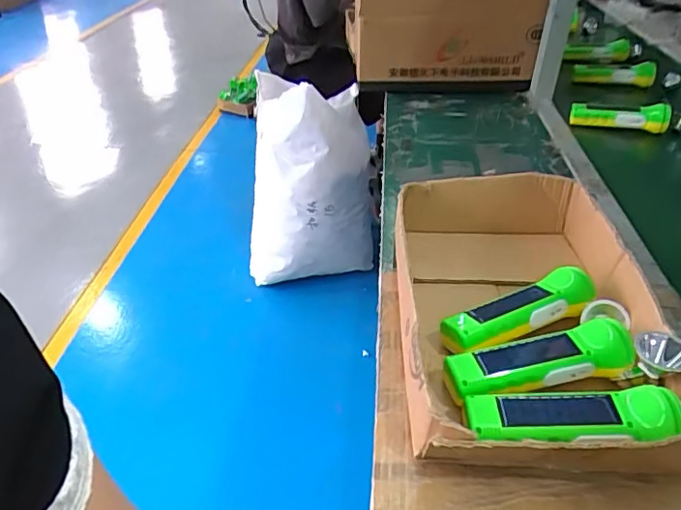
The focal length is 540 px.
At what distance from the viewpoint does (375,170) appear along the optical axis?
2.008 meters

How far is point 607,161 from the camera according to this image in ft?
3.634

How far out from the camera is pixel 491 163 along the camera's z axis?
0.908 metres

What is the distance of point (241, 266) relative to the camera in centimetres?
173.7

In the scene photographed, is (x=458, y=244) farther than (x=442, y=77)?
No

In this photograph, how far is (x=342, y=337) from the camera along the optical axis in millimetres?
1577

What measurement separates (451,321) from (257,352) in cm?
121.1

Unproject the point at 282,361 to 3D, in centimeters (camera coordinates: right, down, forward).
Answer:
(-17.3, 32.1, 162.5)

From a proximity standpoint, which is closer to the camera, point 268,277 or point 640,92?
point 640,92

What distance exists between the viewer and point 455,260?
0.740 m

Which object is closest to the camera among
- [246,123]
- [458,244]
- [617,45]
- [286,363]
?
[458,244]

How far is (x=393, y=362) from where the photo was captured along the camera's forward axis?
0.532 m

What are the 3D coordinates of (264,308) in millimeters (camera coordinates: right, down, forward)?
(-236, 167, 1685)

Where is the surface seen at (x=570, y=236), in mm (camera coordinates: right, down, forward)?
(296, -24, 699)

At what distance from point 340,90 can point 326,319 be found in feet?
2.220

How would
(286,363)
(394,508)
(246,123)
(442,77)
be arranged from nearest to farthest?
(394,508), (442,77), (286,363), (246,123)

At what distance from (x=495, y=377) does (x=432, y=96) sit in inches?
31.32

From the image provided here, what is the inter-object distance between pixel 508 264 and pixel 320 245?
97.7 centimetres

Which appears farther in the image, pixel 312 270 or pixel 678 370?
pixel 312 270

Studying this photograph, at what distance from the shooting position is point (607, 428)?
0.418 m

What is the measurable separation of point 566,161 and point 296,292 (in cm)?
97.7

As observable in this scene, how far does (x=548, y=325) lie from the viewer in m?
0.536

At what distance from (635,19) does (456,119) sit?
1065 mm
